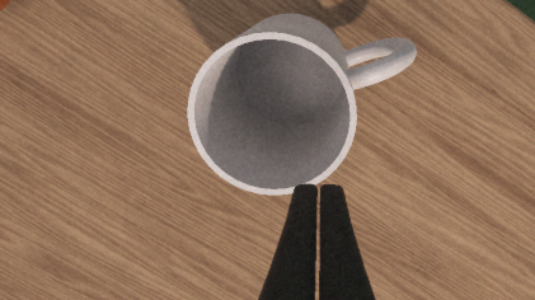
1. So how far away from us is the mug @ <285, 102> in this picture?
12.6 inches.
2. What distance is the spot at <319, 140> from the camera at?
It's roughly 10.8 inches from the lens.
3. Please report the left/right offset of the mug @ <285, 102> from the gripper.
Should be 0.9 inches left.
